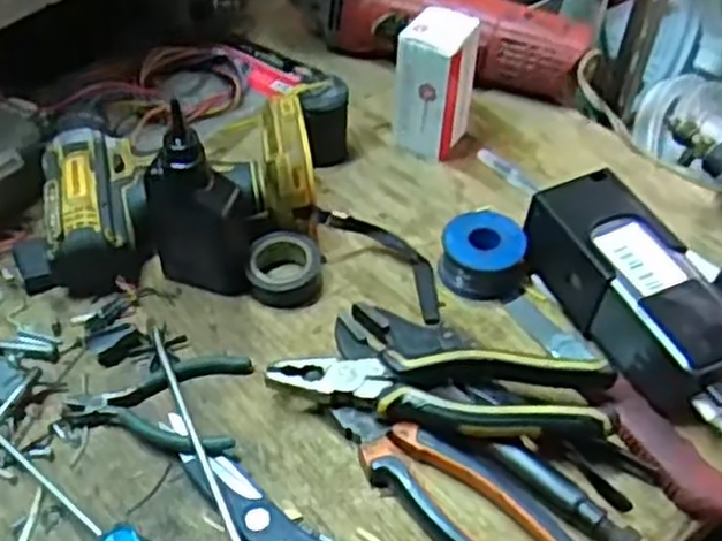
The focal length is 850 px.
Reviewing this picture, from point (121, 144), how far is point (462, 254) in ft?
0.84

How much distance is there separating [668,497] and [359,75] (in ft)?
1.44

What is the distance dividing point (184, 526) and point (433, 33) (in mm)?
381

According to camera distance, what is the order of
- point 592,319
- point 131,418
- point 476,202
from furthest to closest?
point 476,202
point 592,319
point 131,418

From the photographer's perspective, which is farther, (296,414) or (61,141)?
(61,141)

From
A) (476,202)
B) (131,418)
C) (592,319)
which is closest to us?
(131,418)

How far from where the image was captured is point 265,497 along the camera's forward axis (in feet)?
1.55

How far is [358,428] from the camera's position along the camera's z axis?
505 millimetres

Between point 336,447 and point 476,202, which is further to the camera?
point 476,202

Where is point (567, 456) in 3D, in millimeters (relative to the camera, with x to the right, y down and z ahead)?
(119, 111, 504)

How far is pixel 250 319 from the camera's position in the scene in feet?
1.89

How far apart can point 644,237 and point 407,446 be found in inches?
7.62

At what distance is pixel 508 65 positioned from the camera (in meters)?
0.73

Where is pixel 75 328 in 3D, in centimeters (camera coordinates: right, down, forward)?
(-19.4, 4.0, 56.3)

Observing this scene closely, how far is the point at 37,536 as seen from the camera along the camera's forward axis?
1.496 ft

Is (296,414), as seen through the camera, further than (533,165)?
No

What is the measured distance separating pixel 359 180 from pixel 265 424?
9.05 inches

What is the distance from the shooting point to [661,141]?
30.52 inches

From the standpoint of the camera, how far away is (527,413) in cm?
48.7

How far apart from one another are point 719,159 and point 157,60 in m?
0.45

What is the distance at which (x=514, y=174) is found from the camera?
2.216ft

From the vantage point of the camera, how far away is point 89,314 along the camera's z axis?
0.57 metres

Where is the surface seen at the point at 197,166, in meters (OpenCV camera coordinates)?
(-0.103, -0.062, 0.541)
